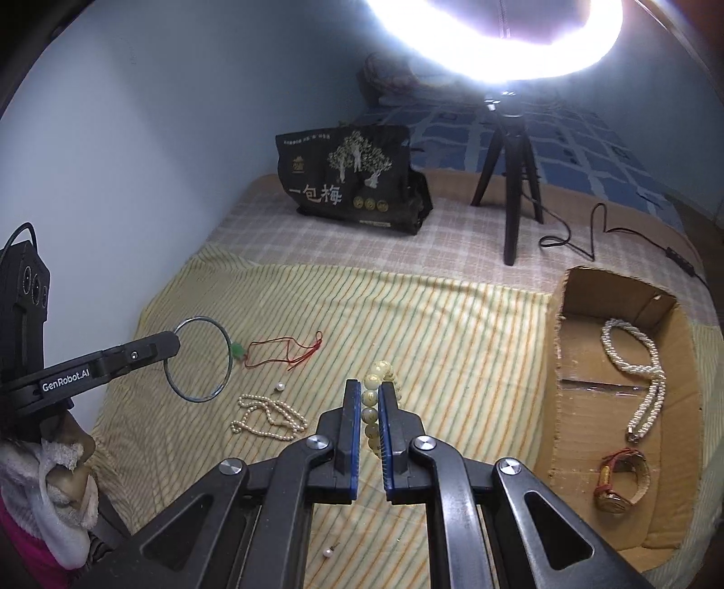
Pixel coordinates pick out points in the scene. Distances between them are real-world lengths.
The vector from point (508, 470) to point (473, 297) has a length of 23.7 centimeters.
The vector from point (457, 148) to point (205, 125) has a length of 55.0 centimeters.
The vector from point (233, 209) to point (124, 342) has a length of 36.3 centimeters.
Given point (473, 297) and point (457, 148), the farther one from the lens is point (457, 148).
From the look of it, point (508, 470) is 6.2 centimeters from the camera.
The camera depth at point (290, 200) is 49.8 centimeters.
